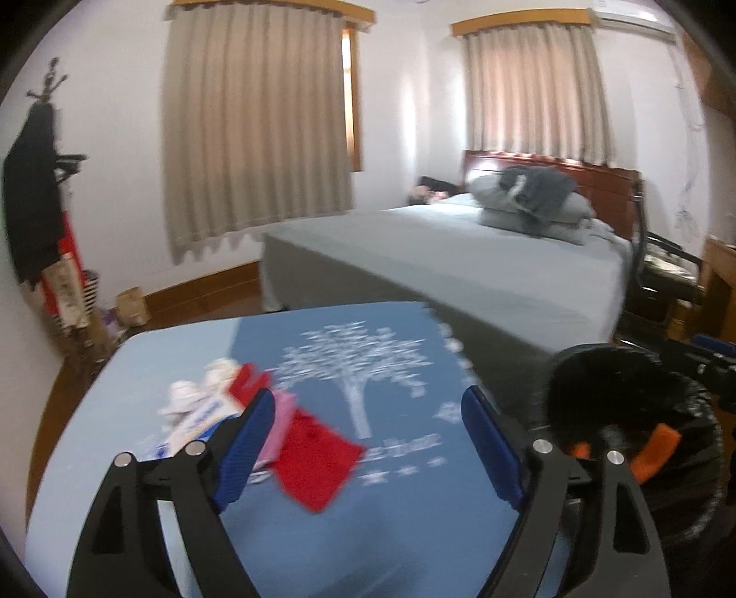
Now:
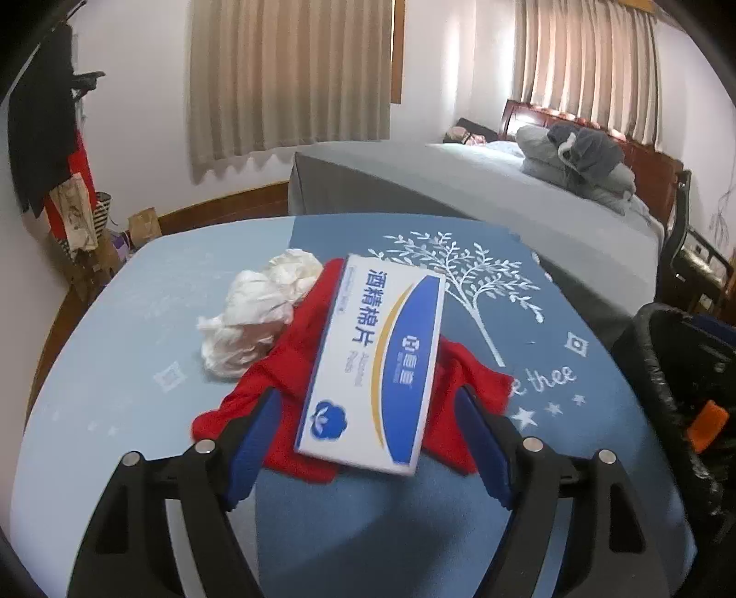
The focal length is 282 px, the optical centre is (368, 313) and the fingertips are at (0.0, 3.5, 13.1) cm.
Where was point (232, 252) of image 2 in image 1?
[188, 352]
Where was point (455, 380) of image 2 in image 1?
[311, 450]
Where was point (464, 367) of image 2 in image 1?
[321, 441]
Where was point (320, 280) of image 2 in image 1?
[235, 381]
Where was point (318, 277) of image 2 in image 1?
[235, 378]
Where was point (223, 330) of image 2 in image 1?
[167, 417]
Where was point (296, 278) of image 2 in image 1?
[218, 380]
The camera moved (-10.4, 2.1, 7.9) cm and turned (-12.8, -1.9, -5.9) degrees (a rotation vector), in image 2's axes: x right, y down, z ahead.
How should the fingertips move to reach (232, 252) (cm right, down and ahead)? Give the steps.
Same point in image 1: (188, 352)
Lens distortion: too large to triangulate
Depth by eye ≈ 30.9 cm
Right of the camera ≈ -16.5 cm
Down from the camera ≈ -7.4 cm
From the fingertips = (right, down, depth) − fingertips = (-16.5, -7.4, 30.9) − (0.0, 3.5, 13.1) = (-16.5, -10.9, 17.8) cm
Would the fingertips close on that exact spot? no
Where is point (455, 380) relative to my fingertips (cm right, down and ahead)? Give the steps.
Same point in image 1: (311, 450)
Lens distortion: too large to triangulate
Depth by eye ≈ 16.6 cm
Right of the camera ≈ 5.4 cm
Down from the camera ≈ 4.1 cm
From the fingertips = (right, down, depth) − fingertips = (5.4, 4.1, 16.6) − (0.0, 3.5, 13.1) = (5.4, 0.6, 3.5) cm
Would the fingertips close on that exact spot? no
